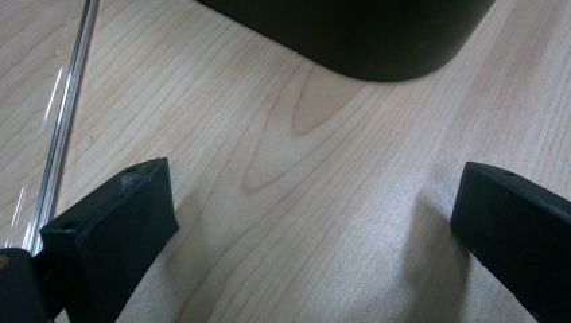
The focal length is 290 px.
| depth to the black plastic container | 10.3 cm |
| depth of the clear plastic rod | 9.7 cm |
